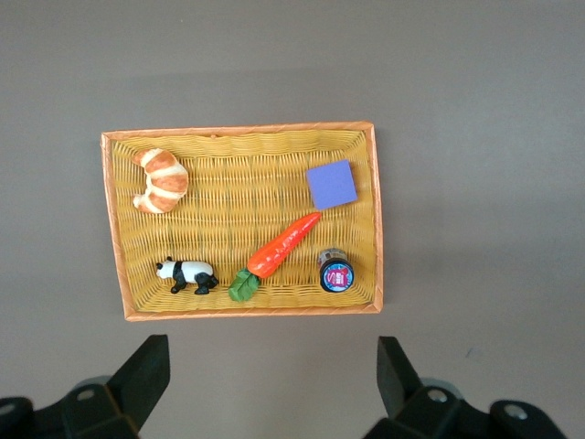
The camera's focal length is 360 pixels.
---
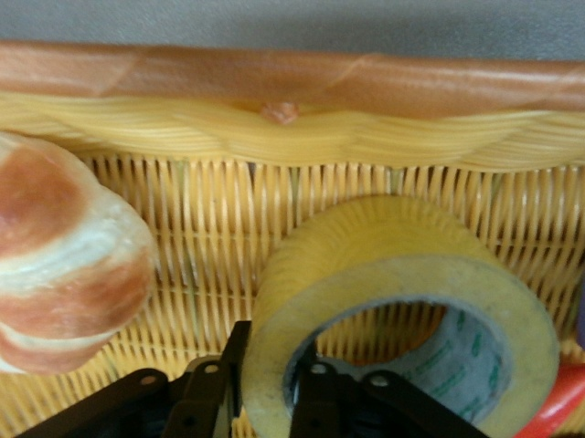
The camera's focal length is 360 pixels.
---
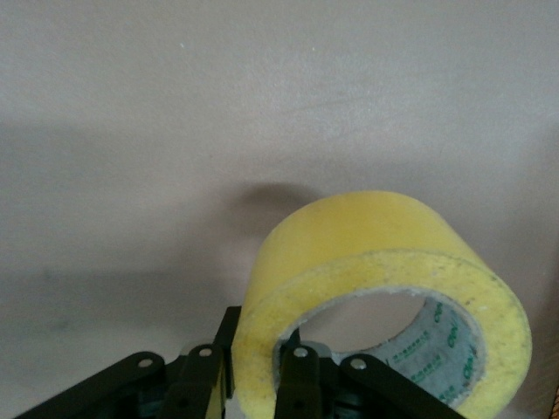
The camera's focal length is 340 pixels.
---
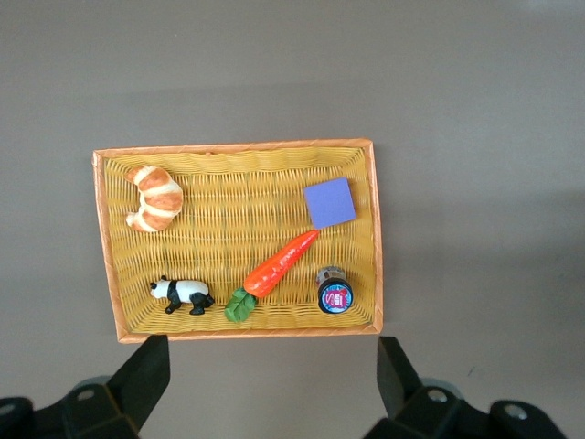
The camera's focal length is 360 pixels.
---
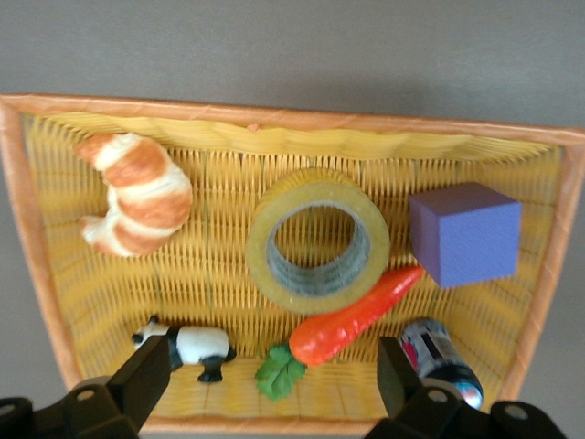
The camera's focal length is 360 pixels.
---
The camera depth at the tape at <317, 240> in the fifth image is 33 cm.
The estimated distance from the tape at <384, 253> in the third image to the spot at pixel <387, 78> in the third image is 14 cm.
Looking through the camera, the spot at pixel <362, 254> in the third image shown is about 11 cm away.
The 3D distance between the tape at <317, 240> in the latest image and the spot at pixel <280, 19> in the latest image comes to 18 cm.
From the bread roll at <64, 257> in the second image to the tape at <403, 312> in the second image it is 15 cm.
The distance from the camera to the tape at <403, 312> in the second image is 17 cm.
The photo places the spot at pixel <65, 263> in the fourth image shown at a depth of 57 cm.
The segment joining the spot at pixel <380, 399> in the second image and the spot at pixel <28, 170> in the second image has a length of 13 cm.
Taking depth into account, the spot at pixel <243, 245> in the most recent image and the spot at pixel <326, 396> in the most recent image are 17 cm apart.
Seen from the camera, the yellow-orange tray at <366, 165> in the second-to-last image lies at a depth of 50 cm.
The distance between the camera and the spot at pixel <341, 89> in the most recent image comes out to 28 cm.
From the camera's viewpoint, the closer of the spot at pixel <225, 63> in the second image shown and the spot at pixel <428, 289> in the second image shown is the spot at pixel <225, 63> in the second image shown.
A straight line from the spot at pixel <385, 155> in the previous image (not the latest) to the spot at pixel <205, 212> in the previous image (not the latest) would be 30 cm long.
